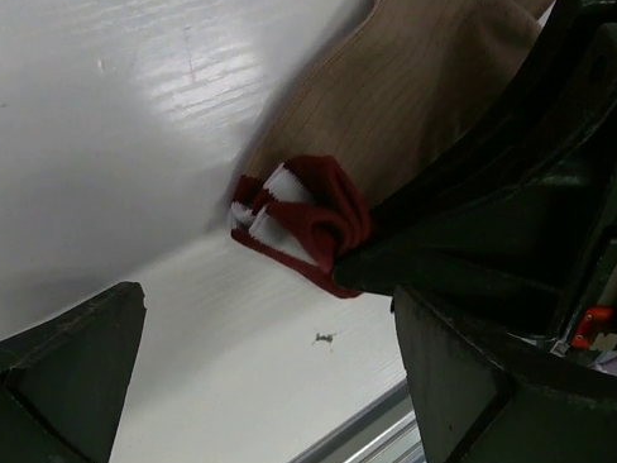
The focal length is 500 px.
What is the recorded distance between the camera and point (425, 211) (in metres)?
0.165

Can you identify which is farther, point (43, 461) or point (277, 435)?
point (277, 435)

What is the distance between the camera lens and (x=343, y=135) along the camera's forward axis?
7.19 inches

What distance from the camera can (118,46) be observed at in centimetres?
12.7

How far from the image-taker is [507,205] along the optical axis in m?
0.150

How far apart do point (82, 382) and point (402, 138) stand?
5.69 inches

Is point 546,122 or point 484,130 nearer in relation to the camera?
point 546,122

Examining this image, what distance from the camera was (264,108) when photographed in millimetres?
161

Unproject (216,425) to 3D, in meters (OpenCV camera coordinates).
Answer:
(-0.040, 0.084, 0.212)

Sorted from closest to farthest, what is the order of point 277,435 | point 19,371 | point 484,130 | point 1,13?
point 19,371 → point 1,13 → point 484,130 → point 277,435

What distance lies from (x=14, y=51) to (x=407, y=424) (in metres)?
0.297

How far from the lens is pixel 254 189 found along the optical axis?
16.6cm

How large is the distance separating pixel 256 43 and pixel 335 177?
49mm

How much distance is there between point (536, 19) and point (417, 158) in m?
0.078

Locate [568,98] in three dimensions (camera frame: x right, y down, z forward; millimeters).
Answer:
(68, -35, 133)

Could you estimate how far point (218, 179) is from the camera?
0.161 meters

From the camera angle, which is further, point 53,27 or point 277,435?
point 277,435

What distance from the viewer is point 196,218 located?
0.533 feet

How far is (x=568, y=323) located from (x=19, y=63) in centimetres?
17.4

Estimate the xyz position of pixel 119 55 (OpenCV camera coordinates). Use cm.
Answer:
(-5.0, -4.6, 12.8)

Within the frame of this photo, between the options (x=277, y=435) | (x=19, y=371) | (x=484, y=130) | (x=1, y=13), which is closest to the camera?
(x=19, y=371)

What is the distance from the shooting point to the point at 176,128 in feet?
0.478

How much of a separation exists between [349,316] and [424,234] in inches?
3.21
